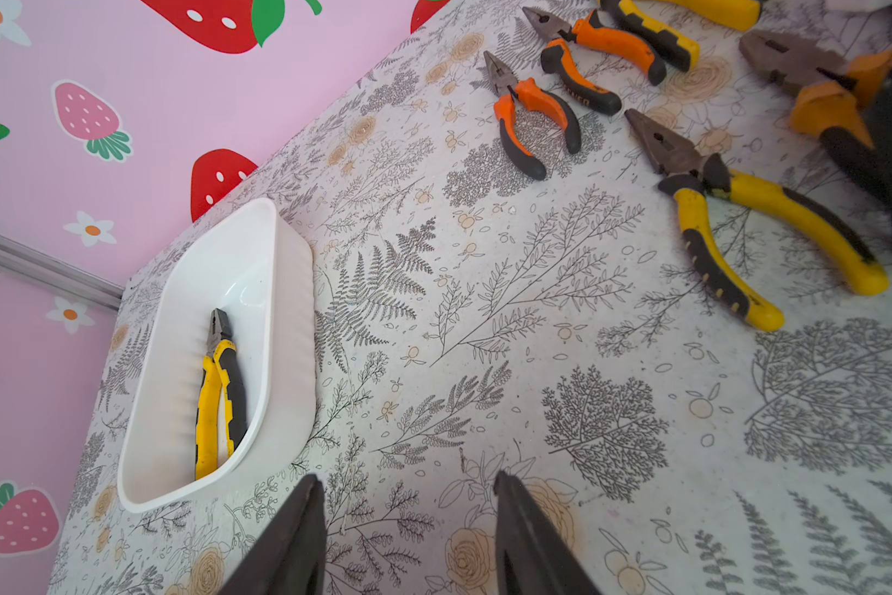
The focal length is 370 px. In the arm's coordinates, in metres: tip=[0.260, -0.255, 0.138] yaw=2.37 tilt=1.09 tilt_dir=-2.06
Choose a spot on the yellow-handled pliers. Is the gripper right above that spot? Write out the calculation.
Yellow-handled pliers: at (695, 175)
Where the gripper would land: (536, 503)
Error right in the picture ≈ 0.120 m
Error up in the picture ≈ 0.150 m
Picture right, in the arm's axes = (cos(yaw), sin(yaw)) = (cos(2.37), sin(2.37)) = (-0.717, 0.697)
Picture up, in the arm's axes = (-sin(yaw), cos(yaw)) = (-0.697, -0.717)
Move = error right * picture right + error up * picture up = 0.120 * (-0.717, 0.697) + 0.150 * (-0.697, -0.717) = (-0.191, -0.024) m
New position = tip + move = (0.260, -0.255) + (-0.191, -0.024) = (0.069, -0.279) m
Distance to move = sqrt((-0.191)^2 + (-0.024)^2) = 0.193 m
Lined up (within 0.02 m)? 0.193 >= 0.02, so no
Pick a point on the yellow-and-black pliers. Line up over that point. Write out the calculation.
Yellow-and-black pliers: at (222, 375)
Where the gripper would land: (536, 503)
Error right in the picture ≈ -0.265 m
Error up in the picture ≈ 0.102 m
Picture right, in the arm's axes = (cos(yaw), sin(yaw)) = (cos(2.37), sin(2.37)) = (-0.717, 0.697)
Picture up, in the arm's axes = (-sin(yaw), cos(yaw)) = (-0.697, -0.717)
Move = error right * picture right + error up * picture up = -0.265 * (-0.717, 0.697) + 0.102 * (-0.697, -0.717) = (0.119, -0.258) m
New position = tip + move = (0.260, -0.255) + (0.119, -0.258) = (0.379, -0.513) m
Distance to move = sqrt(0.119^2 + (-0.258)^2) = 0.284 m
Lined up before the move (within 0.02 m)? 0.284 >= 0.02, so no
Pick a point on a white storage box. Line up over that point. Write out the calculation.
White storage box: at (243, 270)
Where the gripper would land: (536, 503)
Error right in the picture ≈ -0.285 m
Error up in the picture ≈ 0.218 m
Picture right, in the arm's axes = (cos(yaw), sin(yaw)) = (cos(2.37), sin(2.37)) = (-0.717, 0.697)
Picture up, in the arm's axes = (-sin(yaw), cos(yaw)) = (-0.697, -0.717)
Move = error right * picture right + error up * picture up = -0.285 * (-0.717, 0.697) + 0.218 * (-0.697, -0.717) = (0.052, -0.355) m
New position = tip + move = (0.260, -0.255) + (0.052, -0.355) = (0.312, -0.610) m
Distance to move = sqrt(0.052^2 + (-0.355)^2) = 0.359 m
Lined up before the move (within 0.02 m)? 0.359 >= 0.02, so no
